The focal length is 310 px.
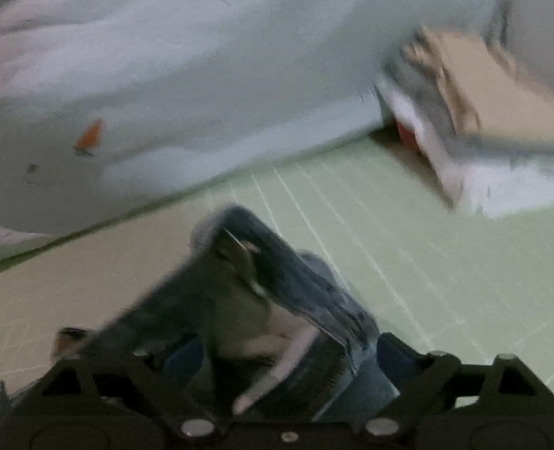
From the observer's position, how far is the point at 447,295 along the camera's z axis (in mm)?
257

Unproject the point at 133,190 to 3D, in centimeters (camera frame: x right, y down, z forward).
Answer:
(-23.1, -5.9, 46.8)

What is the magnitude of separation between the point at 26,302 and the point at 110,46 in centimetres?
38.3

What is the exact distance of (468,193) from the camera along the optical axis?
0.326m

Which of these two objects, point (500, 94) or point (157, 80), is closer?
point (500, 94)

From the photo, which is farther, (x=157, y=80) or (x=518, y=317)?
(x=157, y=80)

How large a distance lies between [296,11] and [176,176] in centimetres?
30.7

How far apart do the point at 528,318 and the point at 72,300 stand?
1.717 feet

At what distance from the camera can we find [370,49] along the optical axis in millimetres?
431

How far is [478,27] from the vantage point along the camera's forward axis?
0.400m

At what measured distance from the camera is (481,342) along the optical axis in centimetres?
20.9

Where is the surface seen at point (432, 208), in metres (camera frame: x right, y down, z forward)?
(0.199, -0.025, 0.368)

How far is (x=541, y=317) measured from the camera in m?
0.207

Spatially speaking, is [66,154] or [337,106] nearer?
[66,154]

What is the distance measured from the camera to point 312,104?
487mm

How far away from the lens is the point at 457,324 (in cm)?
23.0

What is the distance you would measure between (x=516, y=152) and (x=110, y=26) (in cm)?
53.8

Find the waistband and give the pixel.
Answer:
(287,270)
